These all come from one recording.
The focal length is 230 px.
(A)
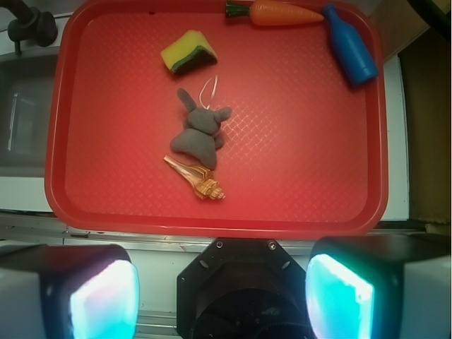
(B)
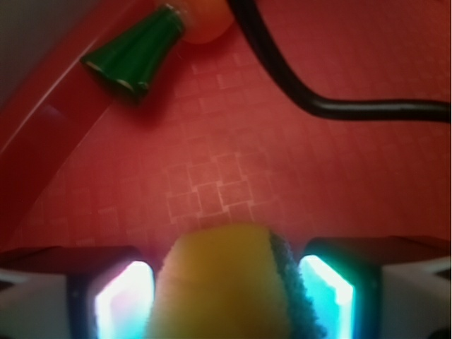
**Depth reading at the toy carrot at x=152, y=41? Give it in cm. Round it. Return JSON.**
{"value_cm": 6}

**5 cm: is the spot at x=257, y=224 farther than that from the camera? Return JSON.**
{"value": true}

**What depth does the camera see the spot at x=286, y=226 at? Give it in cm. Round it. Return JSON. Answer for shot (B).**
{"value_cm": 7}

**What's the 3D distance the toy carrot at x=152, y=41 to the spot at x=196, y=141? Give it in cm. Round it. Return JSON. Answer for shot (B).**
{"value_cm": 3}

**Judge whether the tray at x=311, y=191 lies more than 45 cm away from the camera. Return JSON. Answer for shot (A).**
{"value": false}

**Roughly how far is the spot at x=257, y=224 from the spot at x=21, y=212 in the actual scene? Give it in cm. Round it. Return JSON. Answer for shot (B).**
{"value_cm": 7}

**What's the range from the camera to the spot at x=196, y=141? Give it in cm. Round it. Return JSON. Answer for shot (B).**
{"value_cm": 8}

